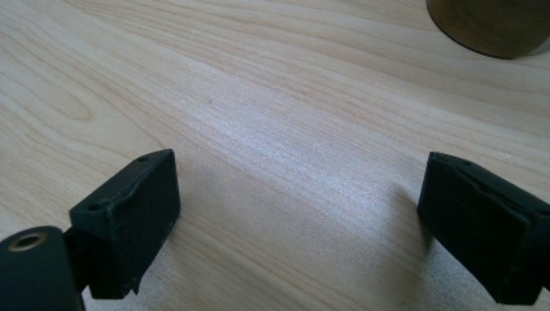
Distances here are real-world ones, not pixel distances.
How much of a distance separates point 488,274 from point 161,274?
9.0 centimetres

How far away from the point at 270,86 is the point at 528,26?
0.360 ft

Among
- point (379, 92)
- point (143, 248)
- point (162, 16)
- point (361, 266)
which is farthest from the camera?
point (162, 16)

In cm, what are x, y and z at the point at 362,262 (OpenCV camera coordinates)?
(2.9, 3.5, 9.2)

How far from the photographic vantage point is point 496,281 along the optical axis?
6.2 centimetres

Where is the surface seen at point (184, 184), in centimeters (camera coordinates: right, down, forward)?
(-3.3, 1.1, 10.5)

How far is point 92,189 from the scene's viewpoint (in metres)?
0.102

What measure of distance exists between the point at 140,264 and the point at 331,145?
0.251 ft

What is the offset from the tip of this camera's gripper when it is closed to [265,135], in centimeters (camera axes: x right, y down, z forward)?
(-1.3, -1.5, 0.2)

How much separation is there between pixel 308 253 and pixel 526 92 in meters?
0.120

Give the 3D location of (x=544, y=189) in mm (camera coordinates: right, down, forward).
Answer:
(99, 13, 103)

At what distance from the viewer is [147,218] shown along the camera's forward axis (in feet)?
0.232

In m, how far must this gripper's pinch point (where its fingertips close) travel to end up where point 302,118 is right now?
0.023

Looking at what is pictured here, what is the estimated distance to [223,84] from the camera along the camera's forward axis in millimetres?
125

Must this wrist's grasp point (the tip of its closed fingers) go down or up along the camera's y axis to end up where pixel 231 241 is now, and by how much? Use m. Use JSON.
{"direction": "down", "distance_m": 0.023}

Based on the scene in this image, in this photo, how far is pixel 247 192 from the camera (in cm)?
10.3

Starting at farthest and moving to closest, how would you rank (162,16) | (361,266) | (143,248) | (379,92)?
(162,16) > (379,92) > (361,266) > (143,248)

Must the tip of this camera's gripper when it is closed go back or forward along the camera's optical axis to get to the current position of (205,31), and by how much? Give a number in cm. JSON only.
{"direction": "forward", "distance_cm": 2.8}

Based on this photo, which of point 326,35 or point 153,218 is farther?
point 326,35

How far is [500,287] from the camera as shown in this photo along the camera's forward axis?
0.201 ft

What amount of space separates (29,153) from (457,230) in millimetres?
151

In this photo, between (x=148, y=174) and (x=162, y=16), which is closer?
(x=148, y=174)

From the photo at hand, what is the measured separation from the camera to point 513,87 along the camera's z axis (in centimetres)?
12.4

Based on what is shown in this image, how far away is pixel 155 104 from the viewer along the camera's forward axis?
121 mm

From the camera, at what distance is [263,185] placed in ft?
0.342

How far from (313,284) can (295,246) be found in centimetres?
1.3

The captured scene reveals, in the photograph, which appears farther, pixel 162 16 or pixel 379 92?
pixel 162 16
